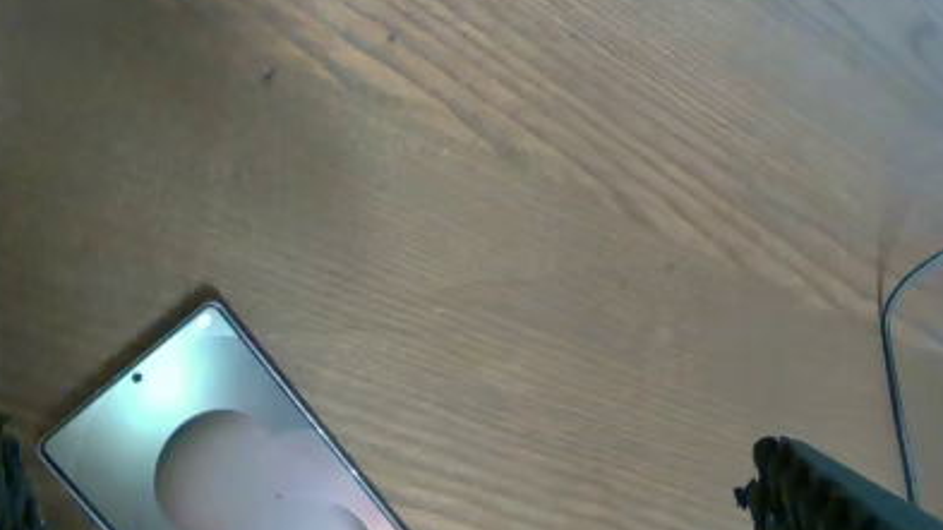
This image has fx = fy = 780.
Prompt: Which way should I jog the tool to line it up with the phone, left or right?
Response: left

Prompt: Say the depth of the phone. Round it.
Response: ~29 centimeters

